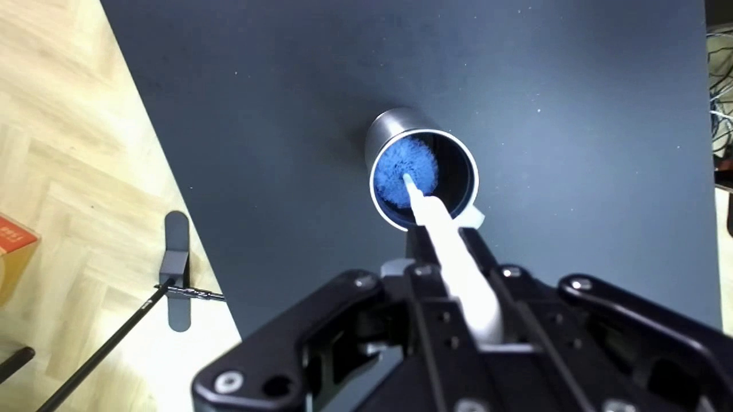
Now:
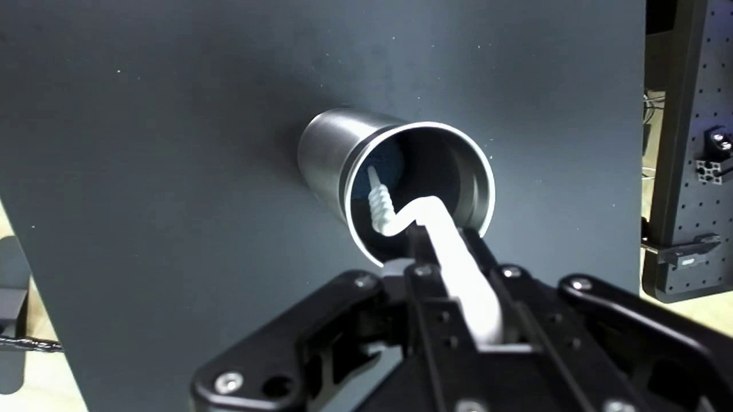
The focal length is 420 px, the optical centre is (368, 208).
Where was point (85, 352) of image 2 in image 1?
[228, 277]
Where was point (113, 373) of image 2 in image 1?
[247, 293]
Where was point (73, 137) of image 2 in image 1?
[210, 123]
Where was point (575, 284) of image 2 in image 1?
on the gripper
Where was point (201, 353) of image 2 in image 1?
[305, 281]
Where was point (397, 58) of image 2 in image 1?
[442, 33]
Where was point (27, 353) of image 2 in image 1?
[191, 300]
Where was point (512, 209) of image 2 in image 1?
[563, 156]
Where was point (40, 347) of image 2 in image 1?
[200, 295]
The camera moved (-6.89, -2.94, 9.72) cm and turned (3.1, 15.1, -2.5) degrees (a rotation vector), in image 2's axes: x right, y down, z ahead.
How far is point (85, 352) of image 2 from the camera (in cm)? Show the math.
Match in image 1: (228, 277)
Lens distortion: small
Corrected for the turn = (228, 277) rotated by (-3.1, -15.1, 2.5) degrees = (83, 302)
Disparity in y = 302 - 352 = -50 px
Pixels from centre = 302 - 208 = 94 px
Depth = (focal length · move down - pixels from centre · move ahead) / disparity = (420 · (-2.94) - 94 · 9.72) / (-50) = (-1234.8 - 913.68) / (-50) = -2148.48 / (-50) = 43.0 cm
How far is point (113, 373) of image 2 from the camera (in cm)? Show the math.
Match in image 1: (247, 293)
Lens distortion: small
Corrected for the turn = (247, 293) rotated by (-3.1, -15.1, 2.5) degrees = (106, 321)
Disparity in y = 321 - 373 = -52 px
Pixels from centre = 321 - 208 = 113 px
Depth = (focal length · move down - pixels from centre · move ahead) / disparity = (420 · (-2.94) - 113 · 9.72) / (-52) = (-1234.8 - 1098.36) / (-52) = -2333.16 / (-52) = 44.9 cm
